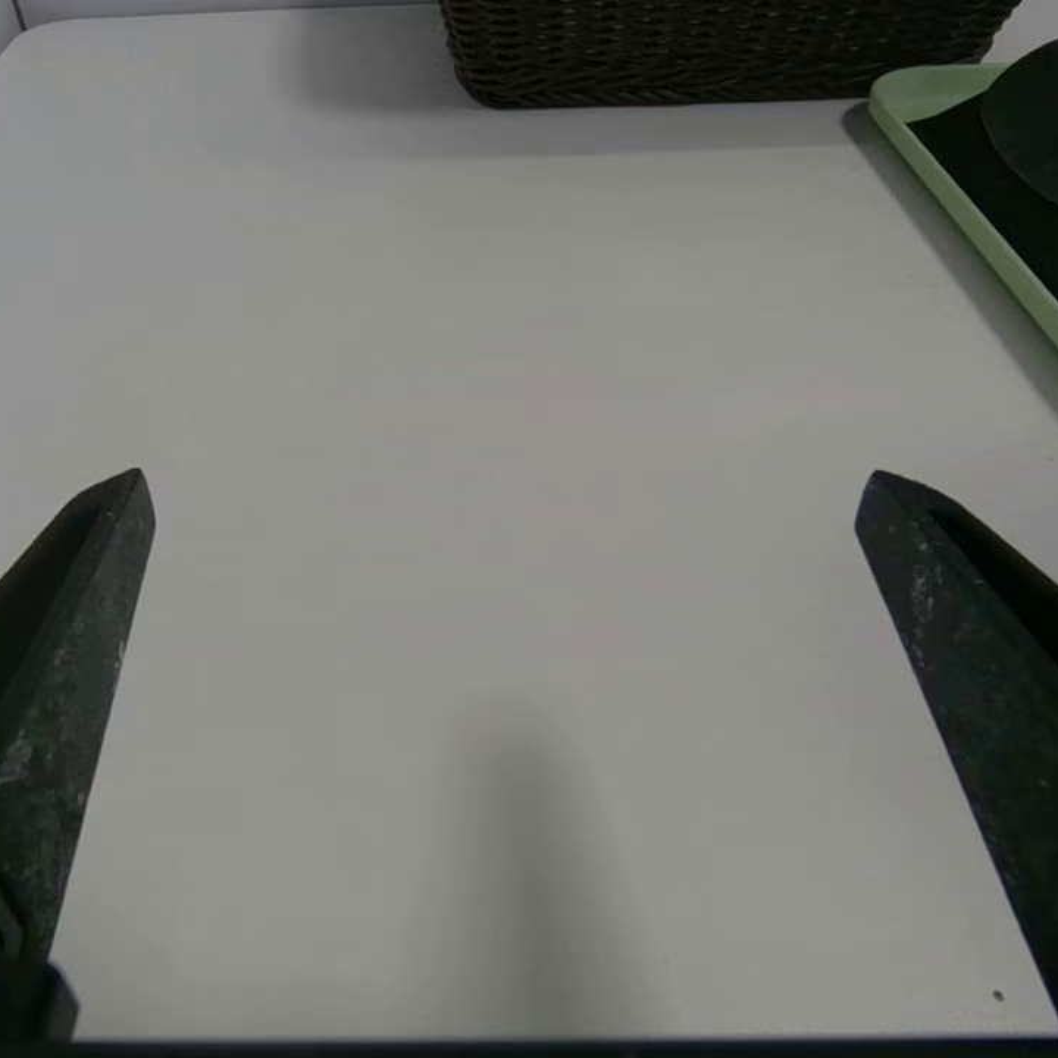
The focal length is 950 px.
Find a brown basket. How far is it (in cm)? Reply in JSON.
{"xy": [544, 53], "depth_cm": 40.8}
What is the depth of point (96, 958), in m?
0.180
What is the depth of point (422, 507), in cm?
25.8
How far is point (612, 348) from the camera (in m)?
0.303
